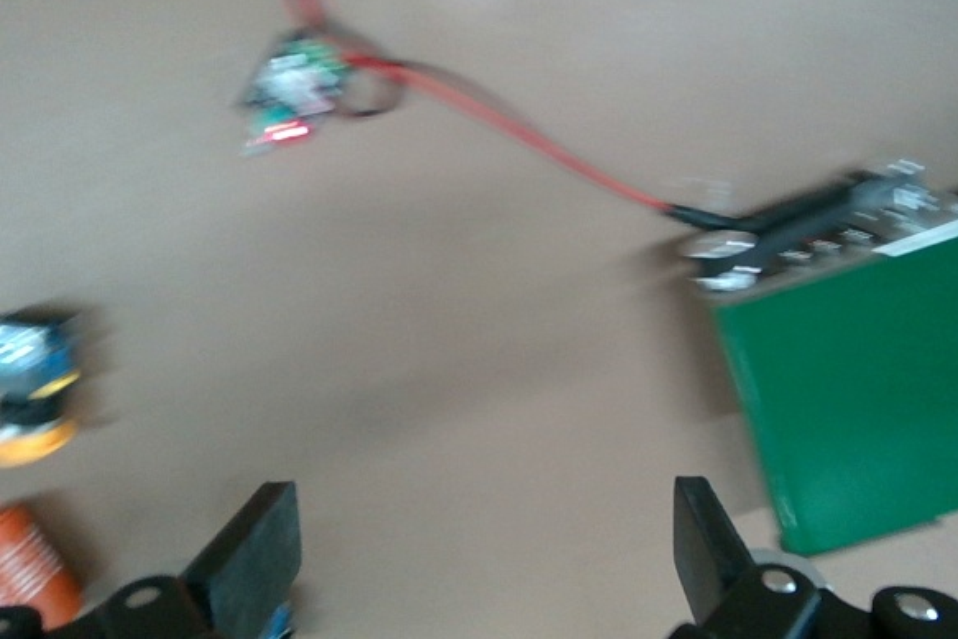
Q: Tell me how far the end effector's fingertips are from the orange cylinder.
A: Approximately 378 mm
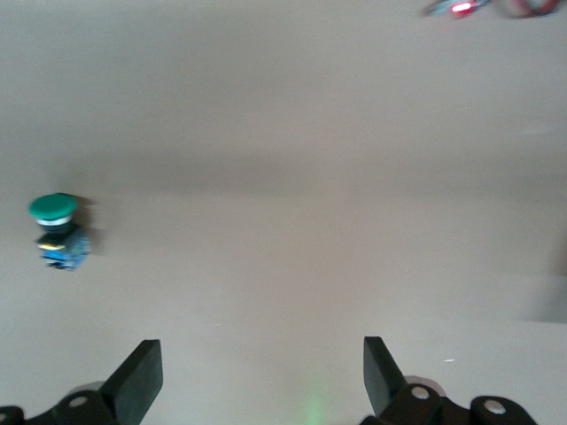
Q: Tell me how far the end effector's fingertips are from the green cap.
A: Approximately 288 mm
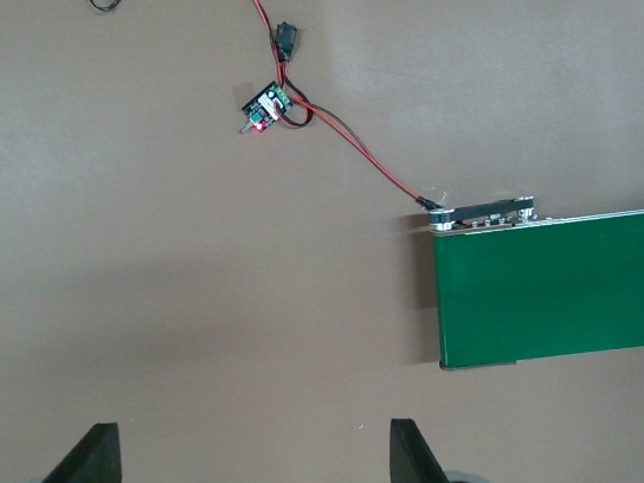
Q: Tell me how far the end effector's fingertips are from the small circuit board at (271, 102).
A: Approximately 421 mm
